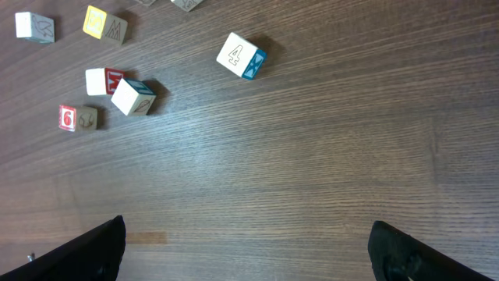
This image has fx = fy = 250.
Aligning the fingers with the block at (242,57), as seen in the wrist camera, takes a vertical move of 44 mm up.
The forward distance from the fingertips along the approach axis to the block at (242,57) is 166 mm.
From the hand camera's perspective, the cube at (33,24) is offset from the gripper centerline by 72 mm up.
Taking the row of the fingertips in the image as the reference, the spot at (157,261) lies below it.
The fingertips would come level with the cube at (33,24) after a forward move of 281 mm.
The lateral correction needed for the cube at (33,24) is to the left.
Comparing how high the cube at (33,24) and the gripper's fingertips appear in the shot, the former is higher.
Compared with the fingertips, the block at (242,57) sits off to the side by 6 mm left.
